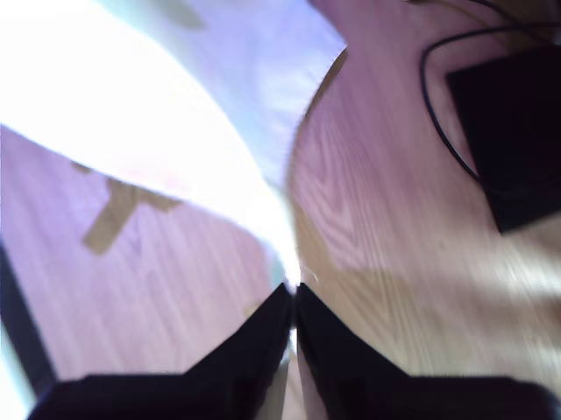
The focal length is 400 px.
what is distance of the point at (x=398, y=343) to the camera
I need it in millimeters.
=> Around 388 millimeters.
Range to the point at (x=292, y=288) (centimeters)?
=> The point at (x=292, y=288) sits about 12.5 centimeters away.
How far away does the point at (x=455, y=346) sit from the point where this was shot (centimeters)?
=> Roughly 39.9 centimeters.
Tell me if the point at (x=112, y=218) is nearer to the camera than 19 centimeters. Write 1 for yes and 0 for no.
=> 0
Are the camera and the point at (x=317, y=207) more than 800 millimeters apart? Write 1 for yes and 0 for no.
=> 0
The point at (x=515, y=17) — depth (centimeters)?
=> Somewhere near 43.6 centimeters.
